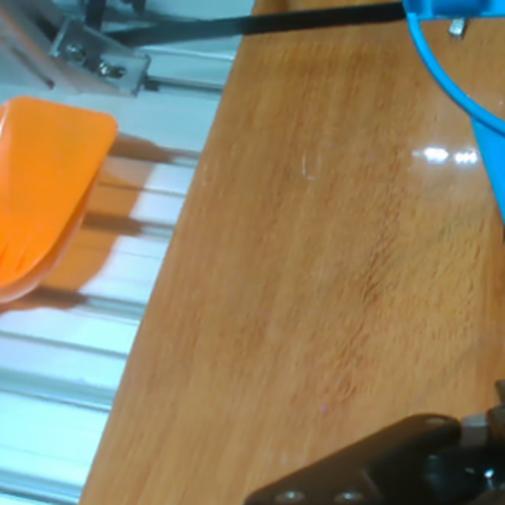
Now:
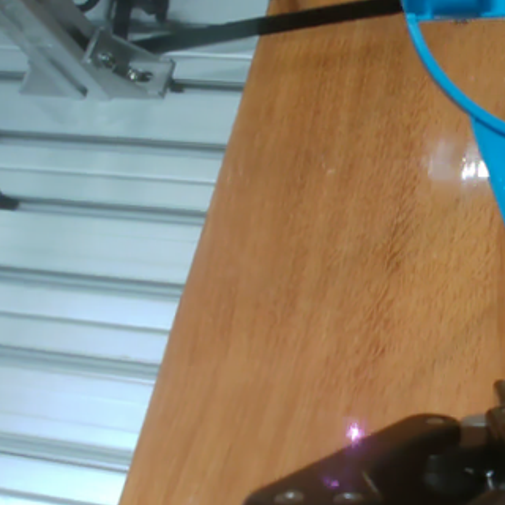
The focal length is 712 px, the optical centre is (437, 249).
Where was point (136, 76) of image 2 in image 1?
[108, 71]
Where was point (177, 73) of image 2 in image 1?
[152, 70]
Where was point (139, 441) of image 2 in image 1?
[91, 472]
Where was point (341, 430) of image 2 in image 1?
hidden
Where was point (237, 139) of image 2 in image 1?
[212, 147]
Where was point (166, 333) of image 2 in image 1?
[124, 357]
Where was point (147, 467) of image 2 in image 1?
[97, 503]
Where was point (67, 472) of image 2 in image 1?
[10, 501]
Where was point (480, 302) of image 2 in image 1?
[460, 343]
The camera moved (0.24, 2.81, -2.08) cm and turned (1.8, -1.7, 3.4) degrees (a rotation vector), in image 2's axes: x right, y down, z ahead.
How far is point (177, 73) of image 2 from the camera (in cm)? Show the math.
Same point in image 1: (152, 70)
Lens distortion: small
Without the rotation = (152, 70) rotated by (-1.8, 1.7, -3.4) degrees = (169, 112)
Parallax in y = 112 − 73 = 39 px
Pixels from centre = 112 − 249 = -137 px
Depth = (focal length × move down − pixels from centre × move ahead) ÷ parallax = (712 × 2.81 − (-137) × (-2.08)) ÷ 39 = (2000.72 − 284.96) ÷ 39 = 1715.76 ÷ 39 = 44.0 cm
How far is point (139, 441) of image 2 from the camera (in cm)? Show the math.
Same point in image 1: (91, 472)
Lens distortion: small
Without the rotation = (91, 472) rotated by (-1.8, 1.7, -3.4) degrees = (128, 513)
Parallax in y = 513 − 441 = 72 px
Pixels from centre = 513 − 249 = 264 px
Depth = (focal length × move down − pixels from centre × move ahead) ÷ parallax = (712 × 2.81 − 264 × (-2.08)) ÷ 72 = (2000.72 − (-549.12)) ÷ 72 = 2549.84 ÷ 72 = 35.4 cm
